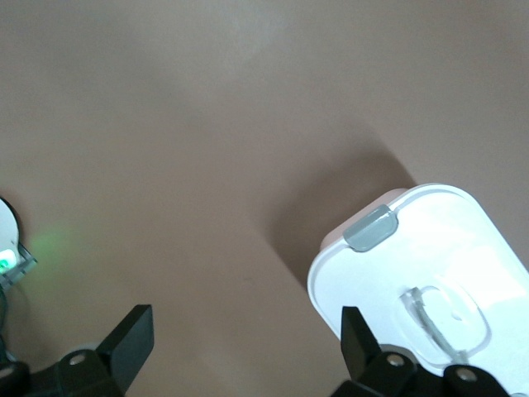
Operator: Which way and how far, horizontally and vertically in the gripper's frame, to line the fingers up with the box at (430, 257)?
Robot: It's 21.2 centimetres to the right and 2.7 centimetres down.
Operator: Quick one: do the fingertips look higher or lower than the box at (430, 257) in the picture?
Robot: In the picture, the fingertips appear lower than the box at (430, 257).
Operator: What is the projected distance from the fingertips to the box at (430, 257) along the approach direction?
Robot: About 22.9 centimetres.
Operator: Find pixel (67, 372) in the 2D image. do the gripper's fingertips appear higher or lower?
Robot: The gripper's fingertips are higher in the 2D image.
